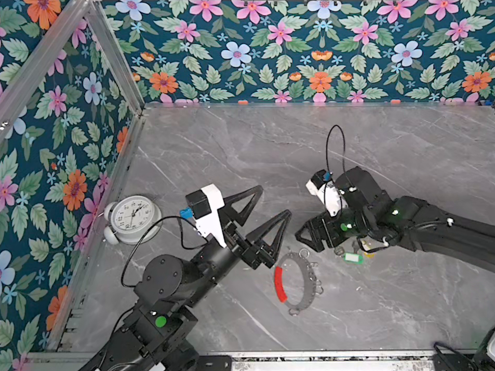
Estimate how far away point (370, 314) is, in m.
0.838
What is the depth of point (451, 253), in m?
0.567
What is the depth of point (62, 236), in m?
0.908
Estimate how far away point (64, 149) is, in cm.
92.3
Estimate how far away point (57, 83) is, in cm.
88.4
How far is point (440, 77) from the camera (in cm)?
119.4
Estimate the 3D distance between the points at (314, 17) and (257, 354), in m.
0.825
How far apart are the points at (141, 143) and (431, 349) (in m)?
0.933
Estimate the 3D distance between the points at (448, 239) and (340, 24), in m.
0.688
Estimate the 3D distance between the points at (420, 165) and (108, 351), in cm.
85.8
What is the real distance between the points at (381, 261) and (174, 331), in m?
0.519
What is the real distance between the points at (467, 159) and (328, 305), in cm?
58.3
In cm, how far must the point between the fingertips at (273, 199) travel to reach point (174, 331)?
24.1
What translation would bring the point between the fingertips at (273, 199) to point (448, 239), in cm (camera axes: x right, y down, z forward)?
26.1, 4.6, -8.0
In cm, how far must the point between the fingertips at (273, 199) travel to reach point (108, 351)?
31.0
